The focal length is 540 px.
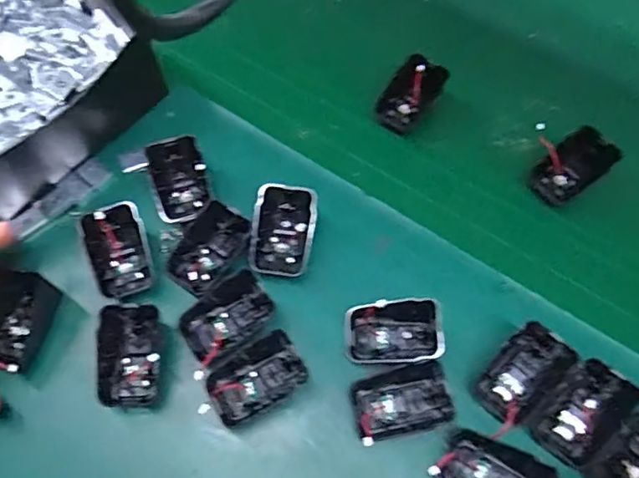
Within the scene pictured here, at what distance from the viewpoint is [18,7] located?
517 millimetres

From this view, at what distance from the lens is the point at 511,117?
1.683 ft

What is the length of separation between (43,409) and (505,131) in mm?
451

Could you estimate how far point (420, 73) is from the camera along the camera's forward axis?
1.606 ft

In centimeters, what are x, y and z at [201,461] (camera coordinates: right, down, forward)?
(-8.2, 15.4, 37.4)

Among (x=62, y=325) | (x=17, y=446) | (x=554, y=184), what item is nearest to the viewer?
(x=17, y=446)

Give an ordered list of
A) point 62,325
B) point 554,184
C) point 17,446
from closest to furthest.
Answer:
point 17,446
point 62,325
point 554,184

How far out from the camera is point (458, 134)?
19.85 inches

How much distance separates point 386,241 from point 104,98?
0.256 m

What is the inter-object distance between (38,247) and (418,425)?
1.127 feet

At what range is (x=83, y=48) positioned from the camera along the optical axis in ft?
1.684

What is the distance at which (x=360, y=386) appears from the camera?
0.389m

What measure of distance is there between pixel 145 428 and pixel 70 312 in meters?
0.111

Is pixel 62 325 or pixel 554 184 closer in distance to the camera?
pixel 62 325

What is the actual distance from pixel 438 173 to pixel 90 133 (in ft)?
1.005

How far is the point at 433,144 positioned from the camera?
502 millimetres

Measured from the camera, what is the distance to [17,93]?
1.643ft

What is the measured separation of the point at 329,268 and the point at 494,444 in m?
0.176

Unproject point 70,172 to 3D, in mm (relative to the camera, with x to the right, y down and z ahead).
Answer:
(-218, -58, 473)

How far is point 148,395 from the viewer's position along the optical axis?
15.13 inches

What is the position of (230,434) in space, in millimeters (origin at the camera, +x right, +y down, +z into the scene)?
(-63, 138, 379)

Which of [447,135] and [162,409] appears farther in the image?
[447,135]

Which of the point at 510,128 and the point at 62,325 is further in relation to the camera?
the point at 510,128
